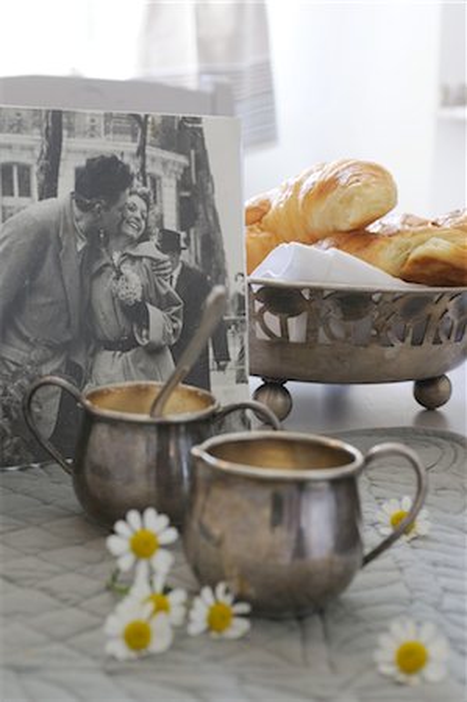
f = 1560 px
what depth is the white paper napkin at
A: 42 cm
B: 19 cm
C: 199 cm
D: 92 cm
D
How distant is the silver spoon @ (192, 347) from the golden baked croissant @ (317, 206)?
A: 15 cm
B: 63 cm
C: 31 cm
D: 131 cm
C
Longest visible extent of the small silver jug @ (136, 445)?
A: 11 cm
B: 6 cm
A
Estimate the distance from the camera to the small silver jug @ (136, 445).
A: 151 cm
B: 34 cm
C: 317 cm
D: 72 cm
D
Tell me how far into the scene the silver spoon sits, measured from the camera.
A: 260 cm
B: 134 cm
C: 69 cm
C
